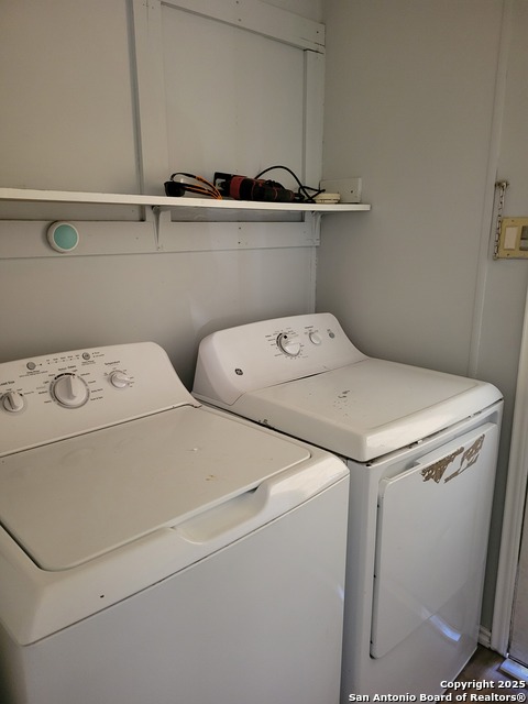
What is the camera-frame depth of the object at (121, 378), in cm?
133.5
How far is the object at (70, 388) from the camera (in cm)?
125.0
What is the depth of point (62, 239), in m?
1.335
